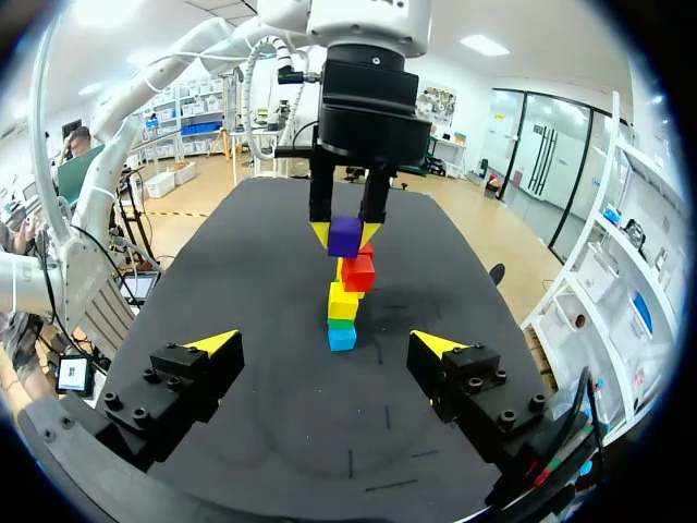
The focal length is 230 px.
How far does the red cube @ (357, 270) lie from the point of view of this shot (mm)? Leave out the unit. 238
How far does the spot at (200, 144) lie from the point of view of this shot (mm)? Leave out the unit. 3599
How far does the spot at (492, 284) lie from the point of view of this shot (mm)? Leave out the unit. 418
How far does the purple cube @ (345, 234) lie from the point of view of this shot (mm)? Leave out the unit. 221
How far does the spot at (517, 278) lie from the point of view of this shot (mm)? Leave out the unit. 1675
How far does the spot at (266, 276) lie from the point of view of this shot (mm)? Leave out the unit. 382
